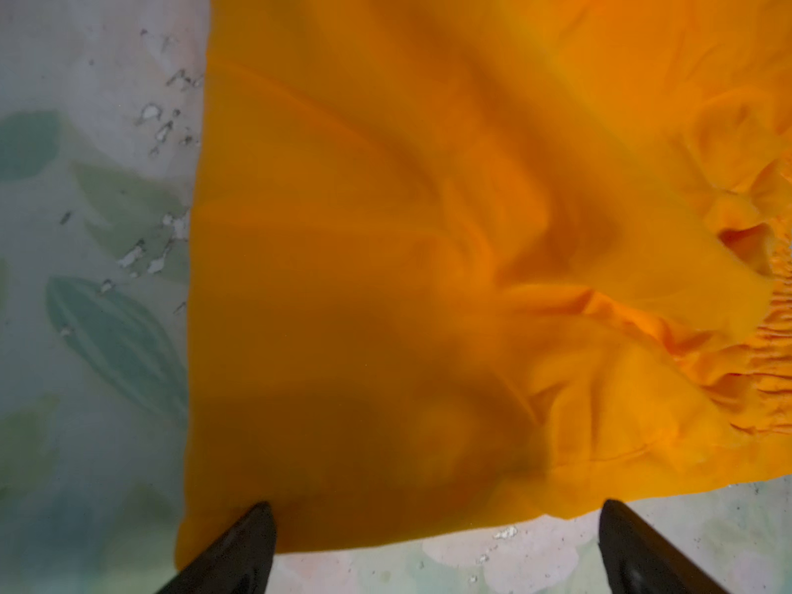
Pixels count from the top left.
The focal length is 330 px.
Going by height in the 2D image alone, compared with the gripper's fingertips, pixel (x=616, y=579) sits lower.
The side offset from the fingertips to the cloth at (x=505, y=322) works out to 29 millimetres right.
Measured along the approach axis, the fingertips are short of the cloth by 57 millimetres.
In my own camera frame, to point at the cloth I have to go up.
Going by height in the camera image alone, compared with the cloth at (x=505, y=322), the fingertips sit lower.
